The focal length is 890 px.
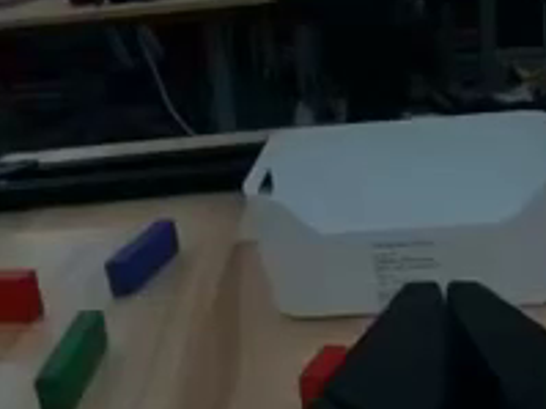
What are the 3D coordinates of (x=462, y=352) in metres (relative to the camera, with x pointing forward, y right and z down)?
(0.087, 0.019, 0.015)

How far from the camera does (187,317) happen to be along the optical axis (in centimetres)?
56.2

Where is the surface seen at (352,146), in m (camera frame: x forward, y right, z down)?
(0.632, 0.058, -0.041)

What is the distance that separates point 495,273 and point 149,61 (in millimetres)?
3207

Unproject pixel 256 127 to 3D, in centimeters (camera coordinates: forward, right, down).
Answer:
(349.3, -5.6, -30.1)

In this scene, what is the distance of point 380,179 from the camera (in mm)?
624

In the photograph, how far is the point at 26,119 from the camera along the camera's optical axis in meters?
4.437

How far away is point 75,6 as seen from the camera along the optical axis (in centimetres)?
309.8

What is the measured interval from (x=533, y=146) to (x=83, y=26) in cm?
258.0

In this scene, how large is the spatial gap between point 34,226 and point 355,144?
0.975 feet

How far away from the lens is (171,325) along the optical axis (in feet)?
1.827

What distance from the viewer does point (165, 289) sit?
0.607 meters

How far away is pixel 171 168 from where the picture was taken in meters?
0.821

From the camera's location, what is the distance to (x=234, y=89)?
11.126ft

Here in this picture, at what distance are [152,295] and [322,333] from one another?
0.138m

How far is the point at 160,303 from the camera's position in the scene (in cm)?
58.9

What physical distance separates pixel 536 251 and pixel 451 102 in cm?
30.7

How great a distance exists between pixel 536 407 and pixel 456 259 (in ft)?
1.328
